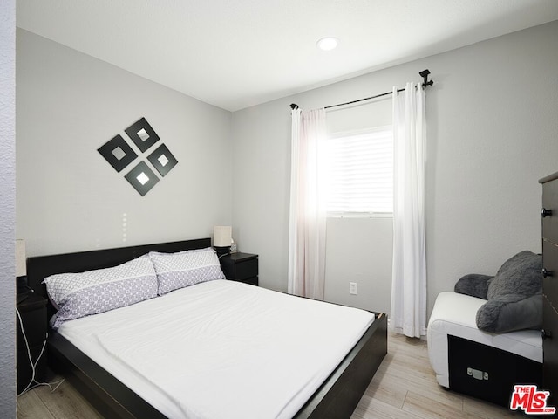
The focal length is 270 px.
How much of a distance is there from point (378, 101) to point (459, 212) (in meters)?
1.37

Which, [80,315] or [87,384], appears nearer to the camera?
[87,384]

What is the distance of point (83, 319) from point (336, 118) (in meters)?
3.03

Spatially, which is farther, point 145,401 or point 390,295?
point 390,295

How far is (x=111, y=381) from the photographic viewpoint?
1.40 meters

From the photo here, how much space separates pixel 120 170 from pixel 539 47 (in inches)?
151

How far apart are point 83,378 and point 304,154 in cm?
275

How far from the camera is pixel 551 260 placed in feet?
4.32

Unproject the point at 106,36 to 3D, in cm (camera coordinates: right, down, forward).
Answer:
(-143, -144, 227)

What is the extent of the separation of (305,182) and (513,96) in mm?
1996

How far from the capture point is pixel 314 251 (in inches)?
127

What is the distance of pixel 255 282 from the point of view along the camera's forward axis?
3686 mm

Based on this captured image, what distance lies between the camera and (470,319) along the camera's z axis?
1.84 meters

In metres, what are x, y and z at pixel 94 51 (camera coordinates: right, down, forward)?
(-1.70, -1.45, 2.50)

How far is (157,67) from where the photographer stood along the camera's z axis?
2.78m

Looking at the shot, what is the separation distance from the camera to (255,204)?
12.6ft

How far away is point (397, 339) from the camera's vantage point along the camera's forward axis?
2.62 metres

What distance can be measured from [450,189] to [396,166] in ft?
1.70

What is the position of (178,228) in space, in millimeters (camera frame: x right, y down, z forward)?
(-1240, 231, 3350)

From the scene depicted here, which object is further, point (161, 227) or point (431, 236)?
point (161, 227)

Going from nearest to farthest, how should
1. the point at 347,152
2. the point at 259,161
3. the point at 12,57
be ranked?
the point at 12,57 < the point at 347,152 < the point at 259,161

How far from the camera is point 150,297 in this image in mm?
2492

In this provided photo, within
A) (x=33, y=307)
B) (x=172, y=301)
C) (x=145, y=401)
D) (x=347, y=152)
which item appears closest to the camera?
(x=145, y=401)
